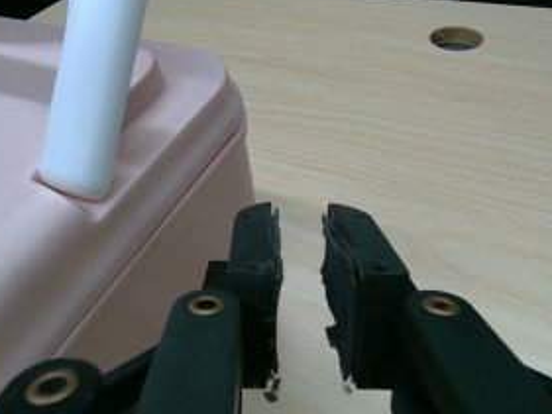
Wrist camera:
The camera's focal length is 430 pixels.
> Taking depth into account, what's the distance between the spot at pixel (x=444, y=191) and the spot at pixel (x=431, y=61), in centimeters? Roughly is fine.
About 17 cm
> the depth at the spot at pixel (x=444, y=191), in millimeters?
About 295 mm
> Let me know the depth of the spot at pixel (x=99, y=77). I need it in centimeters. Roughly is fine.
About 12 cm
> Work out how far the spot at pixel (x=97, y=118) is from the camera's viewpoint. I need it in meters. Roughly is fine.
About 0.12 m
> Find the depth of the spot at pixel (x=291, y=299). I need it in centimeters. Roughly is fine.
About 25 cm
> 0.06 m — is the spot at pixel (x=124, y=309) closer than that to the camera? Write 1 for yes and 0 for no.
0
